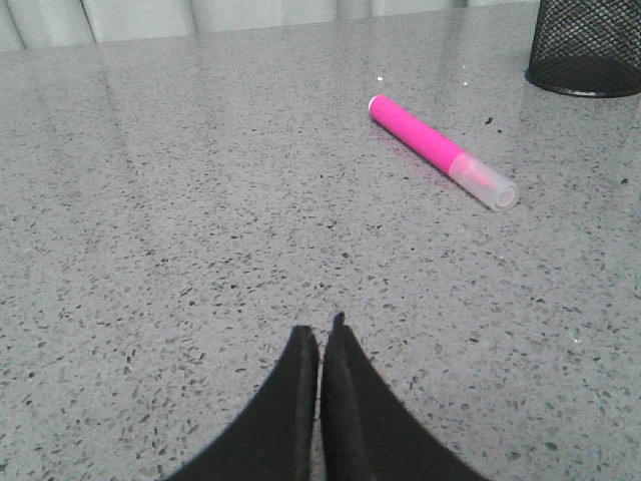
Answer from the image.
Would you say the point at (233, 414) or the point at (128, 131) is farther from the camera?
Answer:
the point at (128, 131)
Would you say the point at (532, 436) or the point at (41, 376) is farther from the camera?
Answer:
the point at (41, 376)
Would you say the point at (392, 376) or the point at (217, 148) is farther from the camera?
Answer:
the point at (217, 148)
